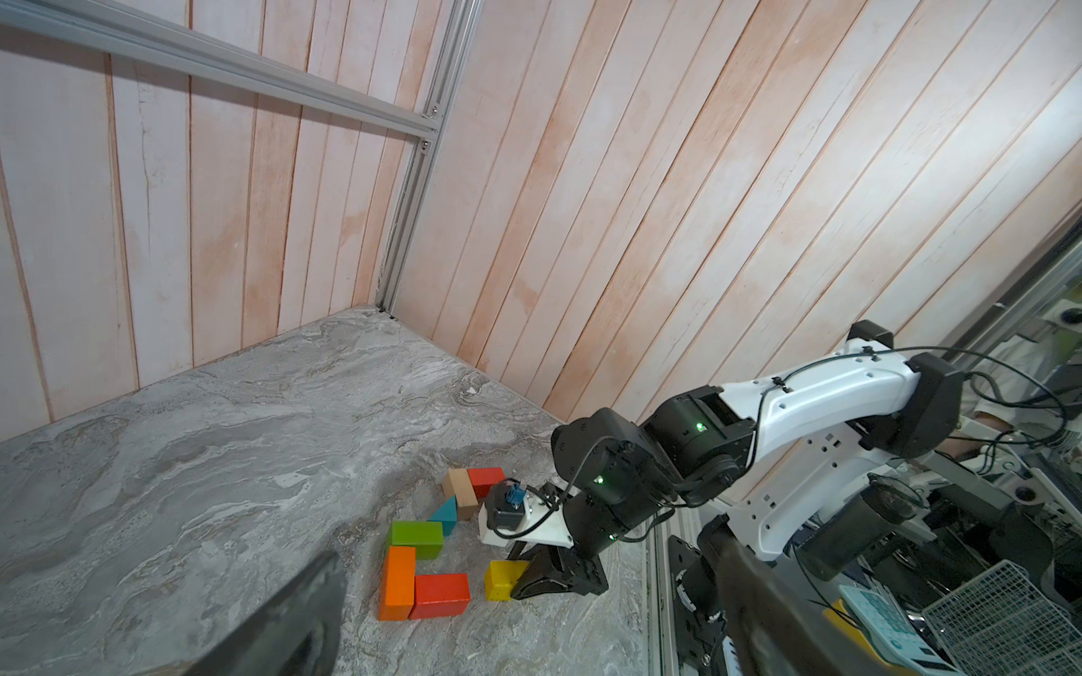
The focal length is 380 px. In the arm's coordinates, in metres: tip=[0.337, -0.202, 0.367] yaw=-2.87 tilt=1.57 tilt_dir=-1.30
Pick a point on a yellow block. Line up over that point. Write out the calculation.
Yellow block: at (504, 579)
Spot straight below the gripper: below the image
Gap right in the image ≈ 0.087 m
Gap up in the image ≈ 0.197 m
Image right, in the arm's axes = (cos(yaw), sin(yaw)) = (cos(-2.87), sin(-2.87)) = (-0.963, -0.268)
Image up, in the arm's axes = (-sin(yaw), cos(yaw)) = (0.268, -0.963)
Move = gap right * image right + gap up * image up = 0.087 * (-0.963, -0.268) + 0.197 * (0.268, -0.963) = (-0.031, -0.213) m
Goal = tip + move = (0.337, -0.202) + (-0.031, -0.213) = (0.306, -0.415) m
Length of the move = sqrt((-0.031)^2 + (-0.213)^2) = 0.215 m
Lined up already (within 0.02 m)? 0.215 >= 0.02, so no
